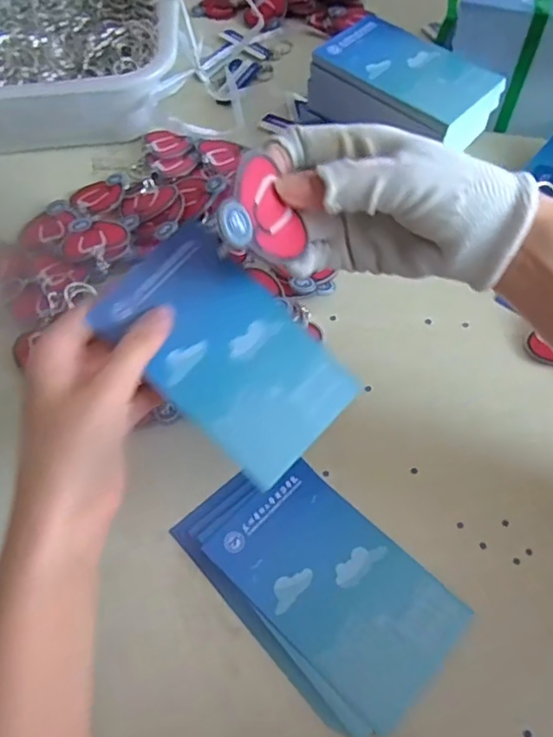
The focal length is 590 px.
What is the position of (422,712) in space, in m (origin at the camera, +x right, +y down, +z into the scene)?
(0.073, 0.171, 0.294)

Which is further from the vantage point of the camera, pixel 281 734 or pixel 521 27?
pixel 521 27

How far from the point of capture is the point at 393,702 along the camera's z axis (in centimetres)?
29.5

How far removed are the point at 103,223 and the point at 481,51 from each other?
345 millimetres

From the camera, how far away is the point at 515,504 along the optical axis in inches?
13.96

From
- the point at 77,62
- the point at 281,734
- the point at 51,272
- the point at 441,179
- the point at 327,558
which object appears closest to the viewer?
the point at 441,179

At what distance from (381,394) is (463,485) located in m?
0.08

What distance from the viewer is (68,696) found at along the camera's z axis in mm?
248

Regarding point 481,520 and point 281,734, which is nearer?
point 281,734

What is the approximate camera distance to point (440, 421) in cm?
38.7

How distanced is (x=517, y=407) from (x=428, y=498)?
0.09 metres

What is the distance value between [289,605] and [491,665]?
0.11 meters

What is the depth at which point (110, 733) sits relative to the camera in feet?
0.97

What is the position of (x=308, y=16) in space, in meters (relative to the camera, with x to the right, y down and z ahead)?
(0.035, -0.395, 0.661)

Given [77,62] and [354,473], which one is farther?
[77,62]

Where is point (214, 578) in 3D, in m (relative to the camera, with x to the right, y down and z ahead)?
(-0.035, 0.119, 0.336)

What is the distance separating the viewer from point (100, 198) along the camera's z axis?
1.638ft

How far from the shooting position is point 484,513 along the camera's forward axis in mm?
353

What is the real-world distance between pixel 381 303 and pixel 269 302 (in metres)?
0.14

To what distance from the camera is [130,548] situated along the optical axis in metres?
0.34

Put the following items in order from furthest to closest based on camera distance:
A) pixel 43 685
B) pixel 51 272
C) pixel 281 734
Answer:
pixel 51 272, pixel 281 734, pixel 43 685

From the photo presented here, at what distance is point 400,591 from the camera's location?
324 millimetres

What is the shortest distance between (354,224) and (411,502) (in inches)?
6.64
